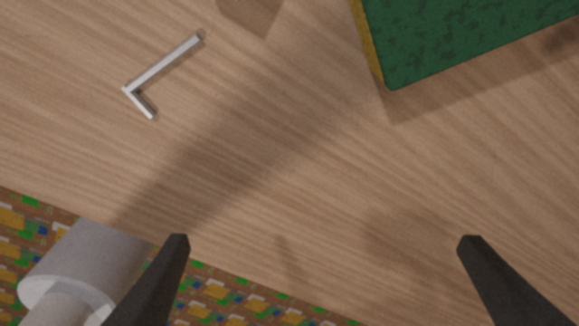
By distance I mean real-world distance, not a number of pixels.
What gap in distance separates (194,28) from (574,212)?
0.30 meters

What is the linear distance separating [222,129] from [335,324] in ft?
7.26

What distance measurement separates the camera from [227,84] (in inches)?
6.33

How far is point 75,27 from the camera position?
0.14 m

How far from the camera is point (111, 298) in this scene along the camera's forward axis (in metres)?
0.26

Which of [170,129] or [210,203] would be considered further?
[210,203]

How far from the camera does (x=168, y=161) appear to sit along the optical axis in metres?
0.19

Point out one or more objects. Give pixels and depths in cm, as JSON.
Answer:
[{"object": "hex key", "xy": [156, 70], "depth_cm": 15.2}]

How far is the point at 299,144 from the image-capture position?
18.2cm

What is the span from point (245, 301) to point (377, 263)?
1841 mm

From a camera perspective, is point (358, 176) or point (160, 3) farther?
point (358, 176)

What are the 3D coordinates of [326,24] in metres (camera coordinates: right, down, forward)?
(0.019, -0.073, 0.142)

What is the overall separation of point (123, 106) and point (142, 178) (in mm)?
57

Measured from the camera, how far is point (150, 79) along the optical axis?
0.16m

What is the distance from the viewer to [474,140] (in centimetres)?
17.8

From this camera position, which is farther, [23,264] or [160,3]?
[23,264]

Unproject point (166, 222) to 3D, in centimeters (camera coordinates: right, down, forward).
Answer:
(-10.2, 4.9, 22.5)

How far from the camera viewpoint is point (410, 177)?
0.643ft
